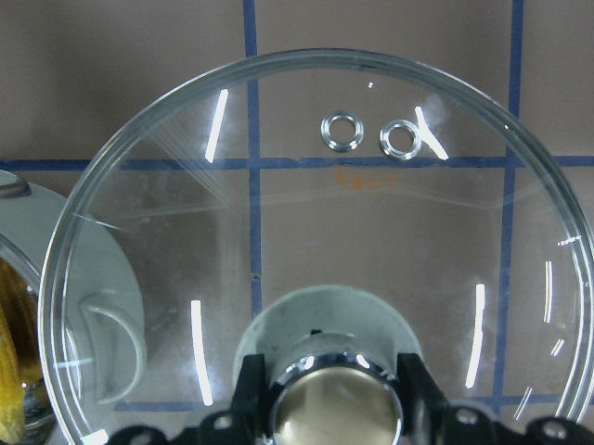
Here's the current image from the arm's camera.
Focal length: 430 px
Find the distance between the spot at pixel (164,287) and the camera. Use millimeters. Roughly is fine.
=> Around 391 mm.
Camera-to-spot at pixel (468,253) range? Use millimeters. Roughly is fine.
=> The depth is 407 mm.
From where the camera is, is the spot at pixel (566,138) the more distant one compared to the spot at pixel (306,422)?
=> yes
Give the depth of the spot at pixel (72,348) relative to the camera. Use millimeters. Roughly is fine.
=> The spot at pixel (72,348) sits about 201 mm away.
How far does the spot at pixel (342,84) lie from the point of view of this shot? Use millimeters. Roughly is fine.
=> Its depth is about 373 mm.
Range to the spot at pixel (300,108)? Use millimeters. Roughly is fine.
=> 382 mm.
